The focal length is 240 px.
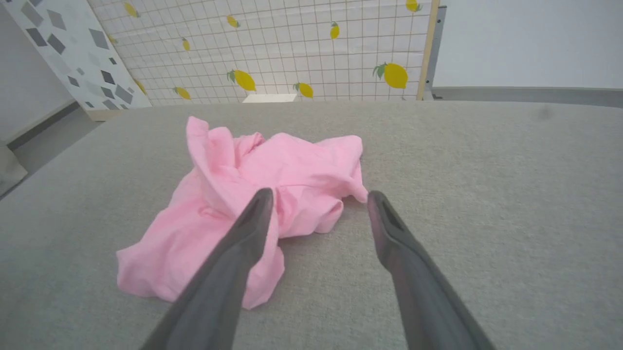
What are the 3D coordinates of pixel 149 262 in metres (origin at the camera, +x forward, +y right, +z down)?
(0.167, -0.113, 0.063)

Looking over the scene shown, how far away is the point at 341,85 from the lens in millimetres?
821

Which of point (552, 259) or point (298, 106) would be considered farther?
point (298, 106)

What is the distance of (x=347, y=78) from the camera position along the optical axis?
802mm

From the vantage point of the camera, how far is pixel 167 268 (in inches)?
6.69

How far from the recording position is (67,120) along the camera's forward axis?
1413 mm

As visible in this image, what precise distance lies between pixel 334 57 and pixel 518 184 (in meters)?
0.669

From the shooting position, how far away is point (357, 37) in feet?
2.317

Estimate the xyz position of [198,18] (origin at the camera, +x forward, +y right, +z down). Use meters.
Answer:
(0.782, -0.369, -0.516)

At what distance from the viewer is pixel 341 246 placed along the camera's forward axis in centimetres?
21.3

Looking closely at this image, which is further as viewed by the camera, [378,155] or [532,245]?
[378,155]

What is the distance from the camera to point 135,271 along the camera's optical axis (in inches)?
6.58

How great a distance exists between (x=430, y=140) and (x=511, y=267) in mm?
161

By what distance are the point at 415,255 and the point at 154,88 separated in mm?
1269

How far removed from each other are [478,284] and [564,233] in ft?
0.308

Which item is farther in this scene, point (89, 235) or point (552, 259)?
point (89, 235)

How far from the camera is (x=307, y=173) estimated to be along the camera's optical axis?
0.210 metres
